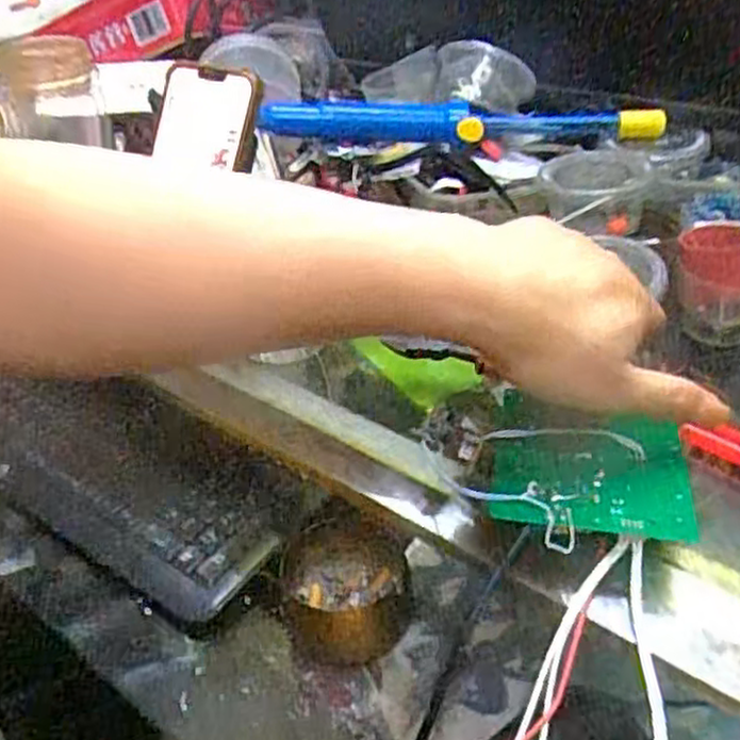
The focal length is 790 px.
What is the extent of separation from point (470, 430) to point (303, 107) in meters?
0.320

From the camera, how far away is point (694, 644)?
0.337 m

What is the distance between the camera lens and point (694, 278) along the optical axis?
48.8 cm

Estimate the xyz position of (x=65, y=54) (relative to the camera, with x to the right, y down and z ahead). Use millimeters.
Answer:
(-191, -198, 499)

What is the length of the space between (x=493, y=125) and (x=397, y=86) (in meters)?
0.126

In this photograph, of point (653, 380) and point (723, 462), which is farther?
point (723, 462)

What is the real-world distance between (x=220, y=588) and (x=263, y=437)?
11.1cm

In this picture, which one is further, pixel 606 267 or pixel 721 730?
pixel 721 730

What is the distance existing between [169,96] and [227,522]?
0.298 meters

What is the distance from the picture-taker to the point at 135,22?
0.670m

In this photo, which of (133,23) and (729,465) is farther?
(133,23)

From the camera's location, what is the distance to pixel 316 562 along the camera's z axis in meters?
0.529

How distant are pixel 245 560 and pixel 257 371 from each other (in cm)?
12.6

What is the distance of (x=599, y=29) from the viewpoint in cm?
61.2

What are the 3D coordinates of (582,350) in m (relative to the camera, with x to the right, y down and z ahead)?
(0.094, -0.008, 0.349)

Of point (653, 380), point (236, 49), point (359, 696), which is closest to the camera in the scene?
point (653, 380)

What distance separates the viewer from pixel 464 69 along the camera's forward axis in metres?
0.629

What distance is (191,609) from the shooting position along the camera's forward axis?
20.04 inches

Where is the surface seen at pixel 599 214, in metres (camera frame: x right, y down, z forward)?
(0.162, -0.109, 0.559)

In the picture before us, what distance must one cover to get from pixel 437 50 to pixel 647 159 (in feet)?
0.613

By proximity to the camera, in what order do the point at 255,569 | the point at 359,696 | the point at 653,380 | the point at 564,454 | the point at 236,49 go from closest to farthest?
the point at 653,380 → the point at 564,454 → the point at 359,696 → the point at 255,569 → the point at 236,49

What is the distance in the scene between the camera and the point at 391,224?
1.154ft

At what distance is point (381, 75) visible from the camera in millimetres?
680
